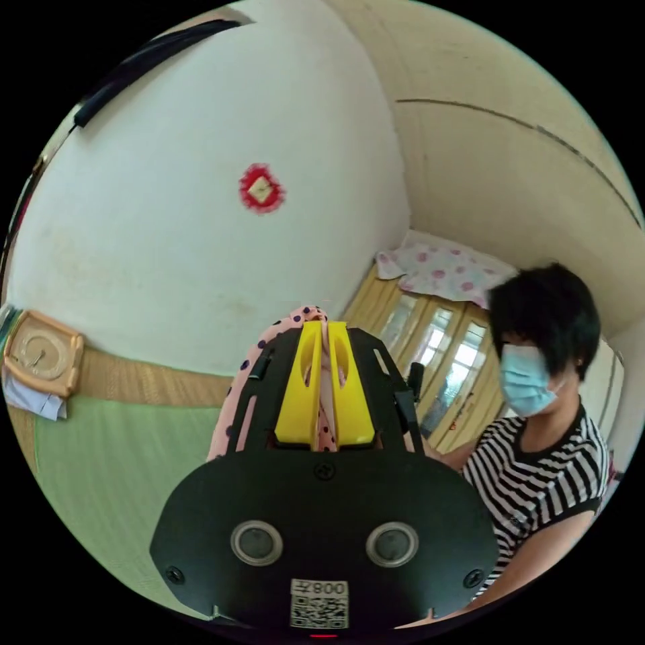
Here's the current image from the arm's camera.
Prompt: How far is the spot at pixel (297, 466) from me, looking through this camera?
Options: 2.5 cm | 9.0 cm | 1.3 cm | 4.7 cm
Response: 4.7 cm

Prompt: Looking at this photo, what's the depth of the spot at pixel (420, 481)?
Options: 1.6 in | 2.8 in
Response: 1.6 in

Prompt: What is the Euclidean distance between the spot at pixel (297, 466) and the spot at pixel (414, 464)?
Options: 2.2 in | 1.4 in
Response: 1.4 in

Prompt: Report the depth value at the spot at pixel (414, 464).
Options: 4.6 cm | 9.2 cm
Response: 4.6 cm

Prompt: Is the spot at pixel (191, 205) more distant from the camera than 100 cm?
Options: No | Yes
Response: No

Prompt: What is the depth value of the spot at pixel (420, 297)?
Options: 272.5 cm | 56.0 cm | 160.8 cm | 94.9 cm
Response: 160.8 cm

